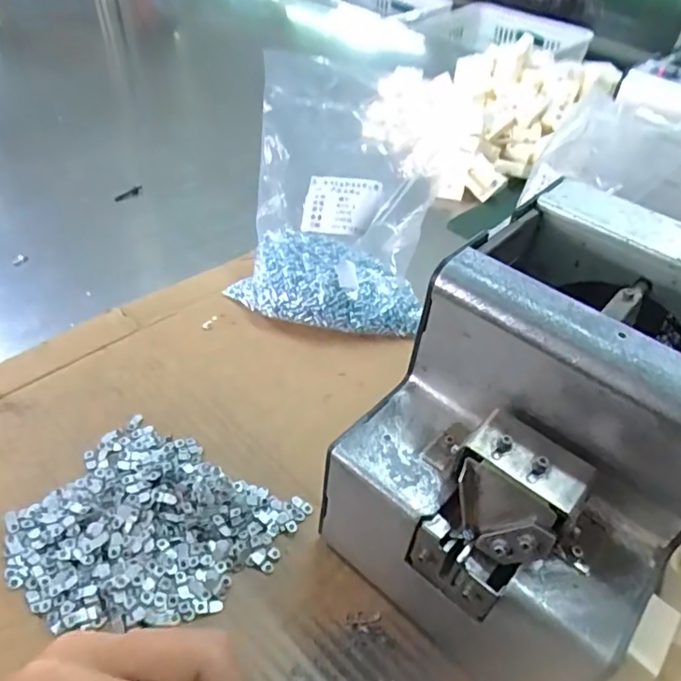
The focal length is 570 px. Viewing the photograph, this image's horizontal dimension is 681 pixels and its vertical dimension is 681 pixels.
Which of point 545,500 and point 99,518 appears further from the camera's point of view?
point 99,518

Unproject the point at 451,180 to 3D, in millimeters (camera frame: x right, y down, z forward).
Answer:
(106, -154, 544)

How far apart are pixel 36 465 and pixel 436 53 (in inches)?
63.43

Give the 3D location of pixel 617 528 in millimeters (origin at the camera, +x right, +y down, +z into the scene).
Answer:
(107, 72, 218)

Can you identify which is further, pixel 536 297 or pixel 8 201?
pixel 8 201

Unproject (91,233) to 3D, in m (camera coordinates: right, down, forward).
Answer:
(-0.675, -0.290, 1.536)

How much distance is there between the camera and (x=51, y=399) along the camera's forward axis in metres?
0.337

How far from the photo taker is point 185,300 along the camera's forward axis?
40.7 cm

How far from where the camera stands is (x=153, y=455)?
306 millimetres

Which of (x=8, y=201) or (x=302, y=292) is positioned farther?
(x=8, y=201)

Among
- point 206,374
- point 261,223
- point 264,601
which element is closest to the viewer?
point 264,601

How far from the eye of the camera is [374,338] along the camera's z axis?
1.289 ft

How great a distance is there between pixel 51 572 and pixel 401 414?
0.175m

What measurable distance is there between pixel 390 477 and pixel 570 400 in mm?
75

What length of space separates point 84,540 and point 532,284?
0.231m

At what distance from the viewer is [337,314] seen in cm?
38.3

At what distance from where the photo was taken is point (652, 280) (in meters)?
0.252

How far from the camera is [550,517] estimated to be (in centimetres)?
19.9

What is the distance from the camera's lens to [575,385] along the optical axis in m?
0.205

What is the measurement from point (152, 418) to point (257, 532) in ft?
0.320

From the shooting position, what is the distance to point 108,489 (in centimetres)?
28.6

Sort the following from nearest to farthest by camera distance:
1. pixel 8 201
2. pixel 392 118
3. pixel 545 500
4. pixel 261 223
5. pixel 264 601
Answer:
pixel 545 500 < pixel 264 601 < pixel 261 223 < pixel 392 118 < pixel 8 201

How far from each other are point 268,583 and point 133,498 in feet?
0.259
